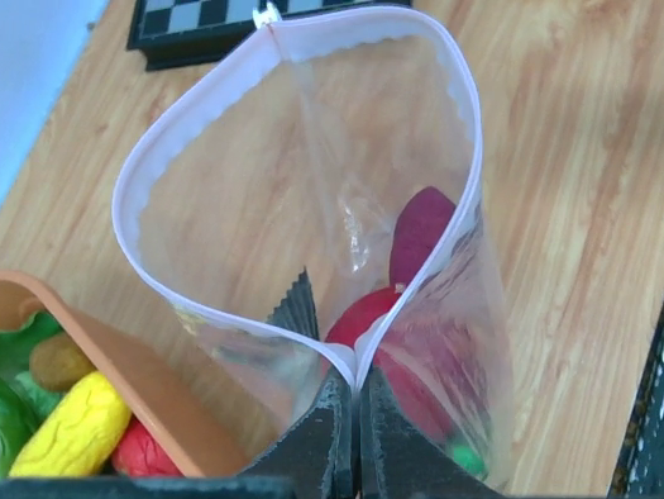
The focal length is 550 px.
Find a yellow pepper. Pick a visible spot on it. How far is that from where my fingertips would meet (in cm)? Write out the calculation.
Where the fingertips would meet: pixel (357, 373), depth: about 14.9 cm
Yellow pepper: pixel (67, 450), depth: about 37.4 cm
Ahead = object depth - fingertip depth = 37.4 - 14.9 = 22.5 cm
Right of the fingertips: about -20.2 cm
Down from the fingertips: about 8.0 cm
Total distance = sqrt(ahead^2 + right^2 + down^2) = sqrt(22.5^2 + (-20.2)^2 + 8.0^2) = 31.3 cm
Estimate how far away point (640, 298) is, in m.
0.436
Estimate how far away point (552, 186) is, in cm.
47.9
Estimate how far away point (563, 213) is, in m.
0.470
